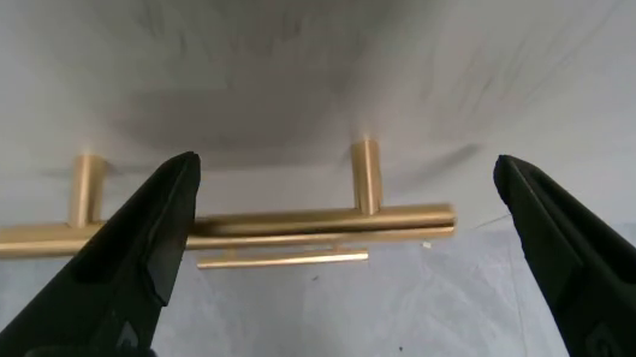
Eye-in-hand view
- Would the spot at (x=358, y=319) be more than 0.3 m from the camera in this shot? (Y/N)
- Y.
- How far does the spot at (x=13, y=285) lie from the point of view of this shot (metres)? Reply in plain English.
- The distance from the camera to the spot at (x=13, y=285) is 0.574 m.
- distance the spot at (x=453, y=319) and the spot at (x=358, y=319)
Answer in metres. Reply in plain English.
- A string stretched from the spot at (x=453, y=319) to the spot at (x=358, y=319) would measure 0.136 m.
- In this picture, how far from the camera is the spot at (x=485, y=278) (metres)? Reply in plain English.
- Looking through the camera, the spot at (x=485, y=278) is about 0.575 m away.
